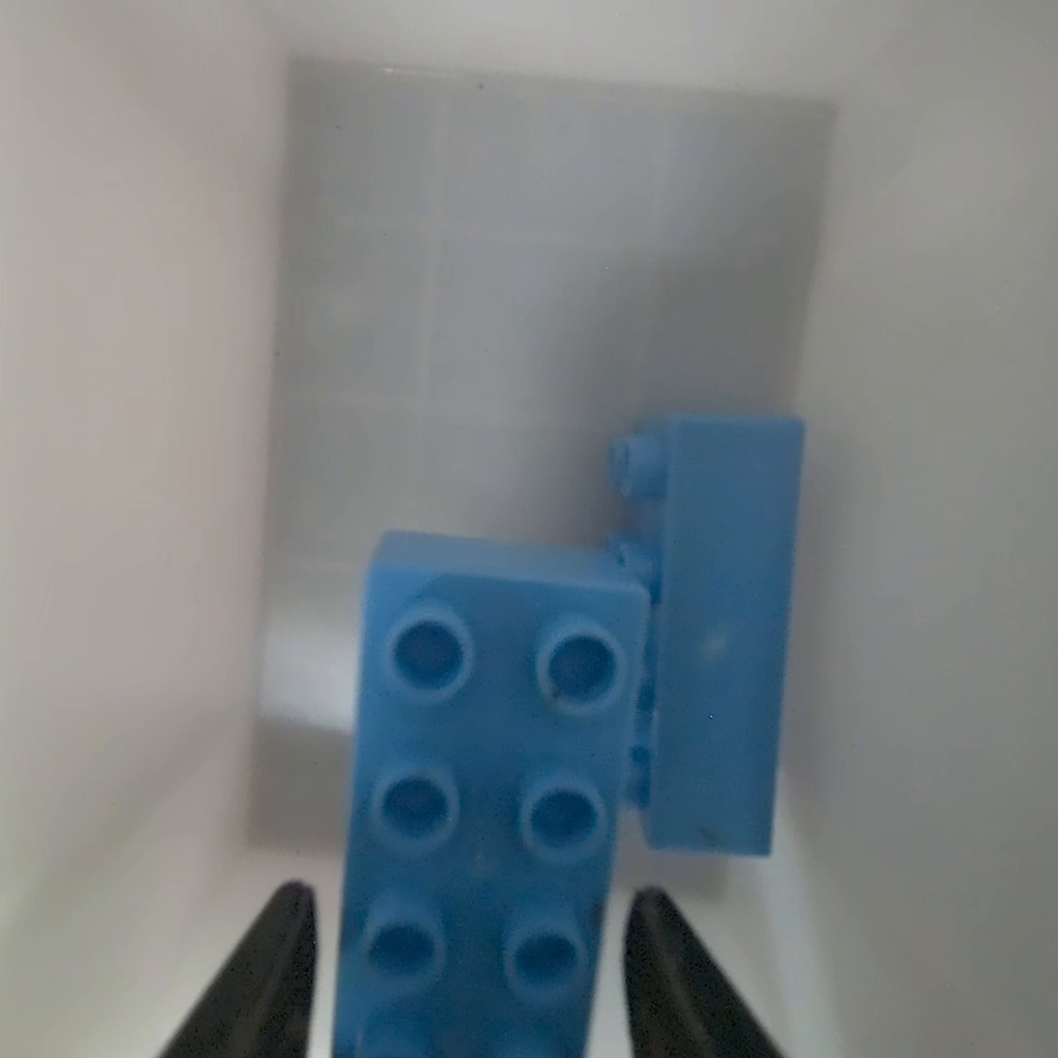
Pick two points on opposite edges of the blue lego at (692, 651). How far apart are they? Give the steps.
True span ≈ 6.0 cm
Edges: (679, 848), (709, 416)
Span in the image = √((709 − 679)² + (848 − 416)²) = 433 px
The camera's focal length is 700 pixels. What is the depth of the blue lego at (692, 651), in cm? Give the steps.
Distance from the camera = focal length × true span ÷ span in the image = 700 × 6.0 ÷ 433 = 9.7 cm
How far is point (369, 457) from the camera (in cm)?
13.1
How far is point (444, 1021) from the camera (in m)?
0.078
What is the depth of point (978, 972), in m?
0.069
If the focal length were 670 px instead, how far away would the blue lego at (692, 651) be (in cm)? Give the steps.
Distance from the camera = focal length × true span ÷ span in the image = 670 × 6.0 ÷ 433 = 9.3 cm
